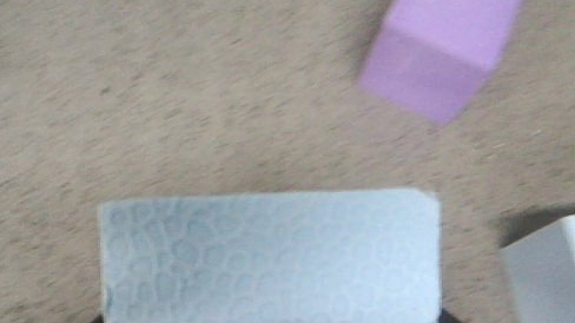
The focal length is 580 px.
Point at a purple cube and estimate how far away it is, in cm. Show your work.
Location: (440, 44)
Edges: (389, 8), (498, 59)
Size in the image = √((498 − 389)² + (59 − 8)²) = 120 px
Actual size ≈ 6.0 cm
Depth = focal length × actual size ÷ size in the image = 580 × 6.0 ÷ 120 = 29.0 cm
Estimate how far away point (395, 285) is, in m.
0.10
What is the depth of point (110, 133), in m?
0.32
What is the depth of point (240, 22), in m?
0.35
